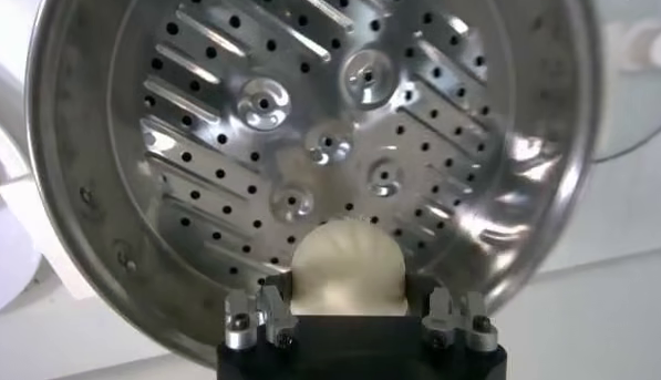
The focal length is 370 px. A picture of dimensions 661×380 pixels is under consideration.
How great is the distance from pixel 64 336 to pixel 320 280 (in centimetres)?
41.9

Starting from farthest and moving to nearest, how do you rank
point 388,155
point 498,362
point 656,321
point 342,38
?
1. point 656,321
2. point 388,155
3. point 342,38
4. point 498,362

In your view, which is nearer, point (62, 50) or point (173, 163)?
point (62, 50)

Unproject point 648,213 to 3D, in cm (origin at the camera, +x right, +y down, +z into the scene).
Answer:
(49.2, 3.6, 56.0)

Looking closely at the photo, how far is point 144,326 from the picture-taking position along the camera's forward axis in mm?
211

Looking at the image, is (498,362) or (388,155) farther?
(388,155)

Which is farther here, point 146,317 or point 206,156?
point 206,156

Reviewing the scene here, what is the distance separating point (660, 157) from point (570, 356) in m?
0.319

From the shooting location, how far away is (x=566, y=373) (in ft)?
1.331

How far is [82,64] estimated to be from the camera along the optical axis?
0.186 metres

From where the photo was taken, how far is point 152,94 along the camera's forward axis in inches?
9.04

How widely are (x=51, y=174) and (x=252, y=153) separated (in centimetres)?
11.5

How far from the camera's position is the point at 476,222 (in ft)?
0.951

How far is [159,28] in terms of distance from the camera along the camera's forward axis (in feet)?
0.710

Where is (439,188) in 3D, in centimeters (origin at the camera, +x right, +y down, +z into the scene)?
(8.5, -0.1, 28.7)

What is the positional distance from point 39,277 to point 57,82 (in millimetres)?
362

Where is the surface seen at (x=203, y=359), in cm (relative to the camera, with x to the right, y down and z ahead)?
(-7.8, 10.4, 22.3)

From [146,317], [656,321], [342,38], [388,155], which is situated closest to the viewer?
[146,317]

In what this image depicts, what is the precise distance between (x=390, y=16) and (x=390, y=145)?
8.6cm

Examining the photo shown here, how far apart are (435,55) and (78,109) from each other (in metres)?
0.216

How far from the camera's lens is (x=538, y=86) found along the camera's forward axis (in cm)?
24.4

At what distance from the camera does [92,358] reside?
470 mm

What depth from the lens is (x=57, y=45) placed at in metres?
0.155
